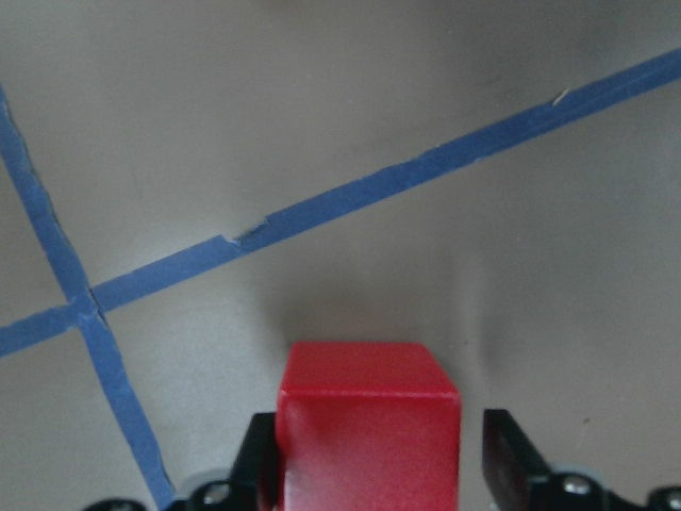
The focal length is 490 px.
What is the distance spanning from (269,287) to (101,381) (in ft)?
0.227

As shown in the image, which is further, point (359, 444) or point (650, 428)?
point (650, 428)

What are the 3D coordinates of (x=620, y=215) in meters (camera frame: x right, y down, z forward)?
(0.100, -0.014, 0.177)

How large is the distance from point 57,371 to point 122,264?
0.149 ft

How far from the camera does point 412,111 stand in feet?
0.562

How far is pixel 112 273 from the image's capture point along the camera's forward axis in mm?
173

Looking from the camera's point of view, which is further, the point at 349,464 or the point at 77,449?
the point at 77,449

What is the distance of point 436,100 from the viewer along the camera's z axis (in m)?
0.171

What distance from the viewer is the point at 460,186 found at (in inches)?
6.86

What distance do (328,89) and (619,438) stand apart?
16.7cm

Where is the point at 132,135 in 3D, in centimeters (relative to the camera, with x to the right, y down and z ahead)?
(-7.2, -4.1, 16.9)

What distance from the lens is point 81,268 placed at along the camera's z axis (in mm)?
173

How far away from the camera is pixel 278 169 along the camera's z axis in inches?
6.76

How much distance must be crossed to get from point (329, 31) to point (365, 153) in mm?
43

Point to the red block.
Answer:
(368, 410)

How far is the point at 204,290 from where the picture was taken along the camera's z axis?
17.5 centimetres

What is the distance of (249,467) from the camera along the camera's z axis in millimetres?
120
